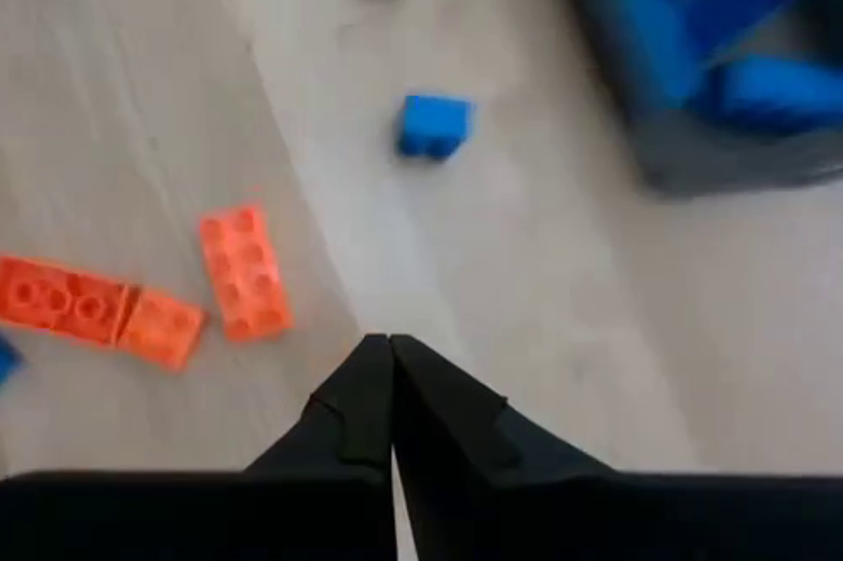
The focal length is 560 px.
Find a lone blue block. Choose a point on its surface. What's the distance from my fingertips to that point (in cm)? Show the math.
Where the fingertips would meet: pixel (394, 351), depth ≈ 10.9 cm
Lone blue block: pixel (435, 124), depth ≈ 26.6 cm
Ahead = object depth - fingertip depth = 26.6 - 10.9 = 15.7 cm
Right of the fingertips ≈ 3.5 cm
Down from the fingertips ≈ -8.2 cm
Total distance = √(ahead² + right² + down²) = √(15.7² + 3.5² + (-8.2)²) = 18.1 cm
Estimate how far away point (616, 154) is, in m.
0.30
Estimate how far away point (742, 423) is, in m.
0.29
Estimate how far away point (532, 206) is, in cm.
29.6
